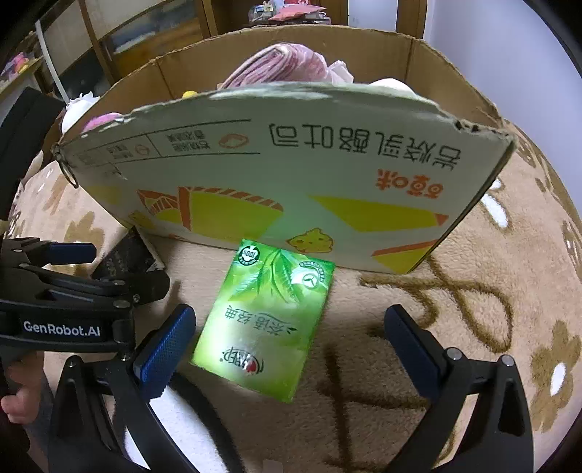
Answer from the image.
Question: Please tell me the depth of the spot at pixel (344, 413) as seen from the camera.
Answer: 9.6cm

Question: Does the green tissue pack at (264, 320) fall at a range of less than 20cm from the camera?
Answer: yes

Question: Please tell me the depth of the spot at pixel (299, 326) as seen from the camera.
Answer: 9.7cm

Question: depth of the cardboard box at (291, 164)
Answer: 6.7cm

